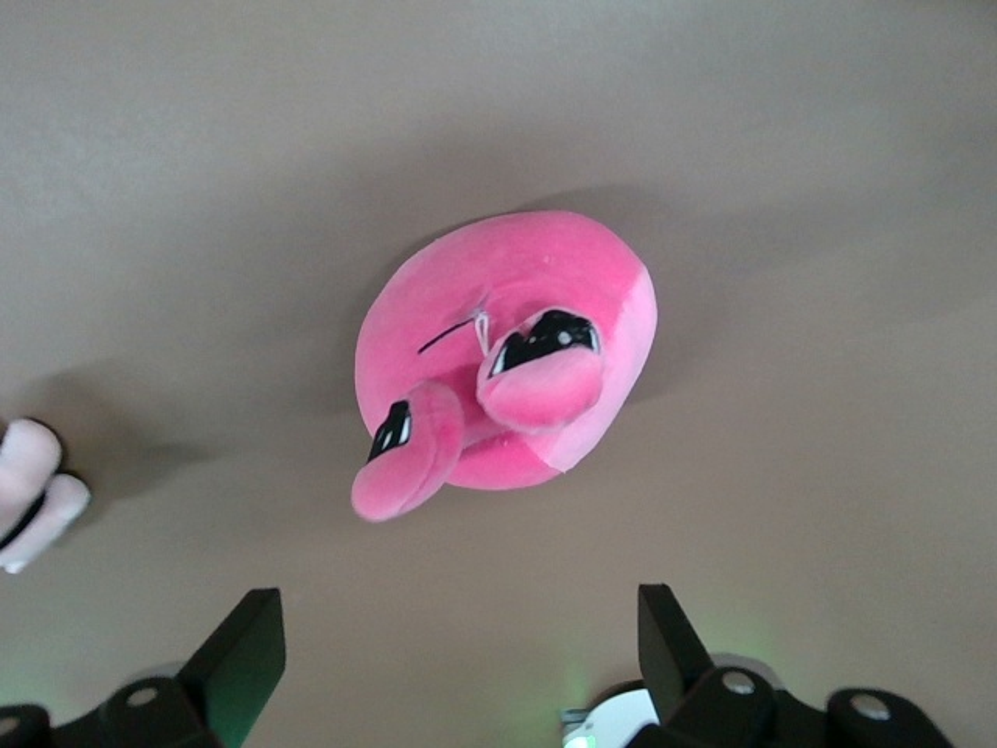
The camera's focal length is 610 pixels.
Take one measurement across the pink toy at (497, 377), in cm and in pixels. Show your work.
Real size ≈ 14.8 cm
Edges: (463, 228), (523, 486)
Size in the image = √((523 - 463)² + (486 - 228)²) = 265 px
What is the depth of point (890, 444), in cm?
45.5
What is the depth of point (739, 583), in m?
0.53
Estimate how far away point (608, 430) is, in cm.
46.2
